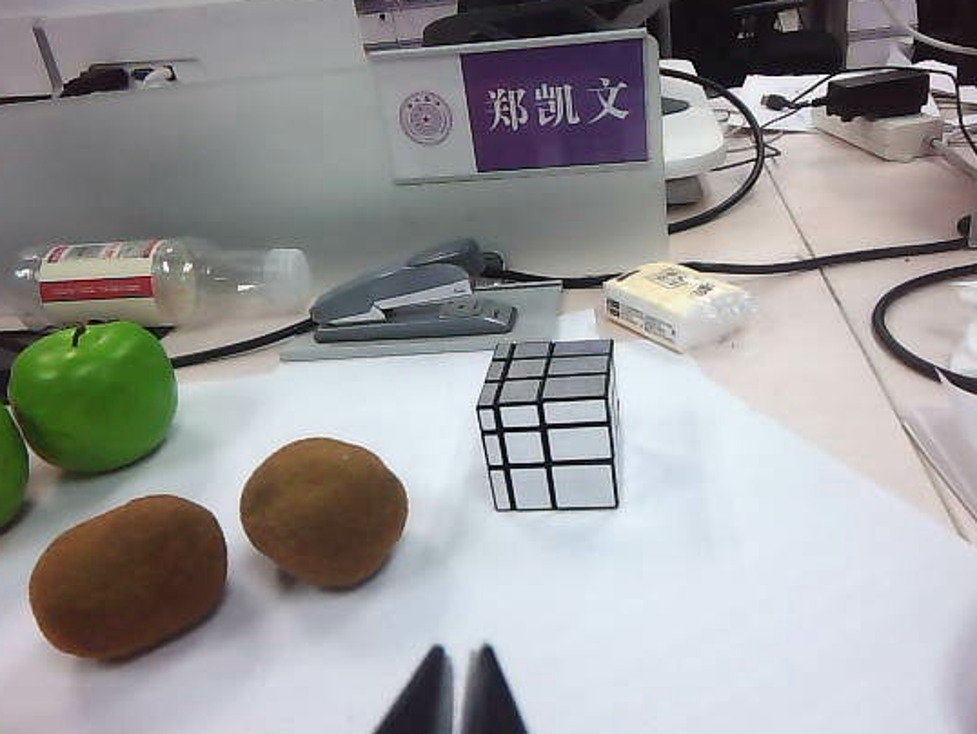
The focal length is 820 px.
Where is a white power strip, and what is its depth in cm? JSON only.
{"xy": [899, 138], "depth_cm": 77.1}
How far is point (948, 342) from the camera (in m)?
0.468
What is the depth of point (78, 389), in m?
0.416
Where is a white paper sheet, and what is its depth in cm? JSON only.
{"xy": [763, 618], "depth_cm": 30.4}
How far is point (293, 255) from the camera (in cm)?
59.8
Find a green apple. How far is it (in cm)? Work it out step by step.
Location: (93, 387)
Opposite edges: (77, 328), (112, 467)
Size in the image = sqrt((112 - 77)^2 + (467 - 328)^2) = 143 px
Actual size: about 7.5 cm
Distance = focal length * actual size / size in the image = 820 * 7.5 / 143 = 43.0 cm
